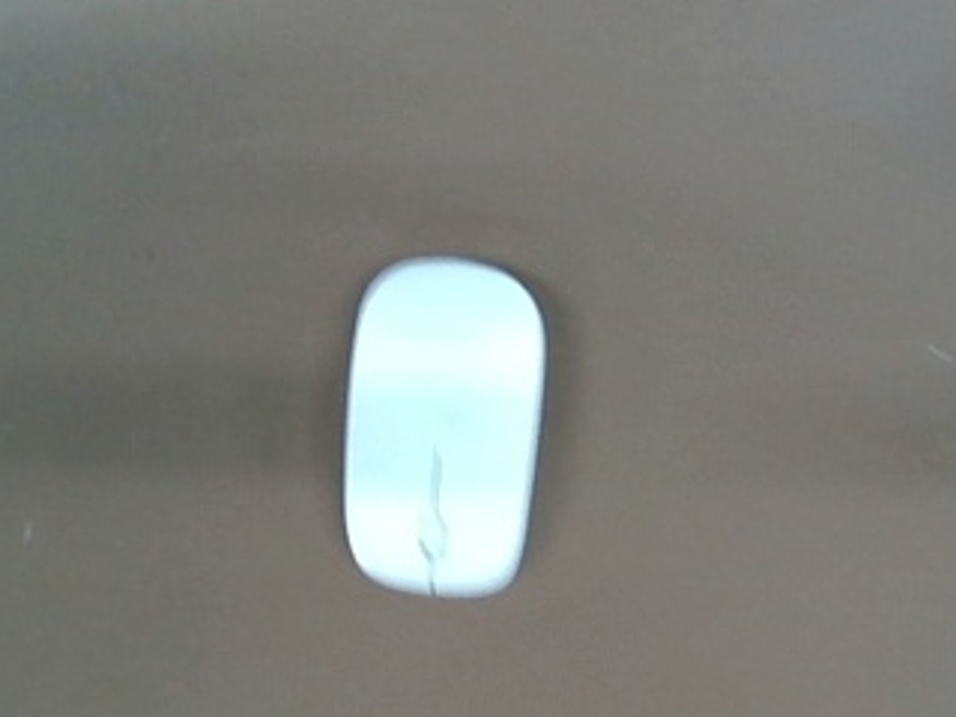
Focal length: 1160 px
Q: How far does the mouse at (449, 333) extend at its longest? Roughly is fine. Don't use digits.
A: one hundred thirteen millimetres
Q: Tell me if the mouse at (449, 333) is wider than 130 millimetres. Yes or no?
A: no
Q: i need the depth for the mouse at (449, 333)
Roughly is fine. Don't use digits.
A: three hundred fifty-nine millimetres
